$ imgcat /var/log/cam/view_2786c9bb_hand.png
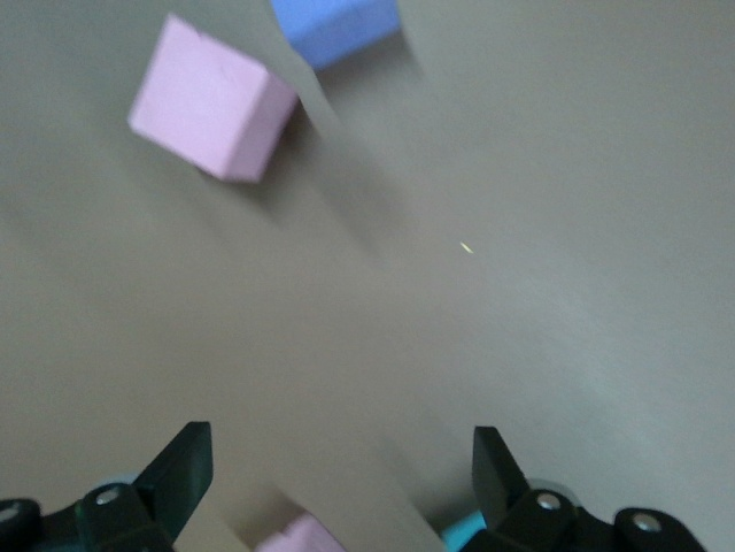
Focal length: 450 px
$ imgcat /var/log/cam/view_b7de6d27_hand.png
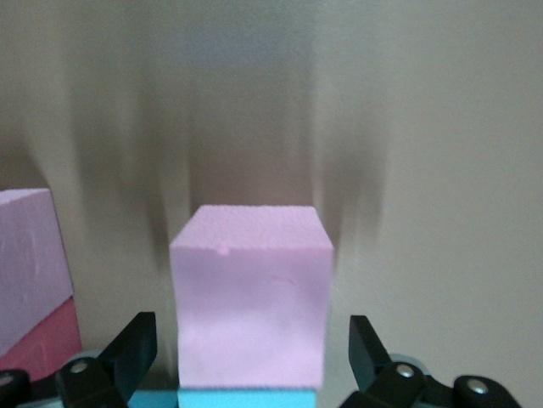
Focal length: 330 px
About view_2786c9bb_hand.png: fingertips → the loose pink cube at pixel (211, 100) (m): 0.190
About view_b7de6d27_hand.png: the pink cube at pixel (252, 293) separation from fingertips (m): 0.055
